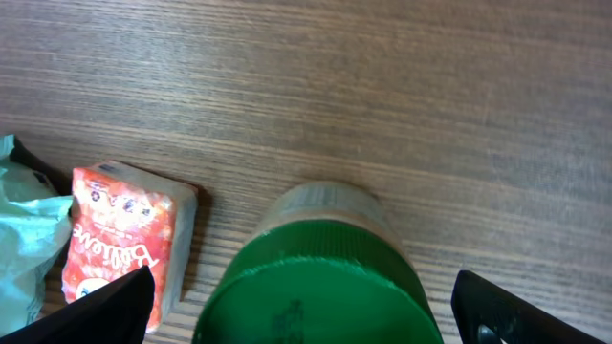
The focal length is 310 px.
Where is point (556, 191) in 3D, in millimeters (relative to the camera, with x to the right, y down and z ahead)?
(116, 9, 141)

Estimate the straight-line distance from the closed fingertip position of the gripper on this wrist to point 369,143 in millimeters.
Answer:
78

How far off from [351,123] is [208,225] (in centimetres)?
9.1

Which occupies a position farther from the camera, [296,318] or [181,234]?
[181,234]

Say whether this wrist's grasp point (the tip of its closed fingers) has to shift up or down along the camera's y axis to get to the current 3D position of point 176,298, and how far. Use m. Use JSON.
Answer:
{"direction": "down", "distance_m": 0.034}

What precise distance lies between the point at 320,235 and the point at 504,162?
4.20 inches

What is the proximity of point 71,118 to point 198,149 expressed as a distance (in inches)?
2.82

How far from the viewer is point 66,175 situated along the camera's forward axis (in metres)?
0.169

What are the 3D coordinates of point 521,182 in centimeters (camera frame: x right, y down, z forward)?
(10.1, 0.5, 14.2)

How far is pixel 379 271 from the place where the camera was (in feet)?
0.241

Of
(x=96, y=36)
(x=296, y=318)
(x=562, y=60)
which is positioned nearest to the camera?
(x=296, y=318)

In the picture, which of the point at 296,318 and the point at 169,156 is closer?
the point at 296,318

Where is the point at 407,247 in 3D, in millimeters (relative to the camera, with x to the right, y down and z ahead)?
(52, 38, 154)

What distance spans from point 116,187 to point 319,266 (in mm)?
110

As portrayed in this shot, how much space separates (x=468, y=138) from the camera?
0.464 feet

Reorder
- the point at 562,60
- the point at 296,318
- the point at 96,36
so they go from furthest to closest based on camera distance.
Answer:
1. the point at 96,36
2. the point at 562,60
3. the point at 296,318

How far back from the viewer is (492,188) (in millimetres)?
144

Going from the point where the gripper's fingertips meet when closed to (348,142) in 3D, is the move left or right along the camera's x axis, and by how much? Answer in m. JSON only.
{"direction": "right", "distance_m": 0.022}

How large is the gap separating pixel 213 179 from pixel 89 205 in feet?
0.184

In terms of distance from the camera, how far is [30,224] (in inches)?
5.33

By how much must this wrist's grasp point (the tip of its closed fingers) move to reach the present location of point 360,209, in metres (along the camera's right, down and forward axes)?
(0.022, -0.020, 0.023)

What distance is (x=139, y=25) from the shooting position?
0.149 metres

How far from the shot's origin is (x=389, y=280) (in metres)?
0.072

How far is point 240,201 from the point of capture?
160 mm

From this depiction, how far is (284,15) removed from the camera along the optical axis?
0.461 feet

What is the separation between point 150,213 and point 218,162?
0.130 feet

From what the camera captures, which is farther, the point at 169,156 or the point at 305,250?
the point at 169,156
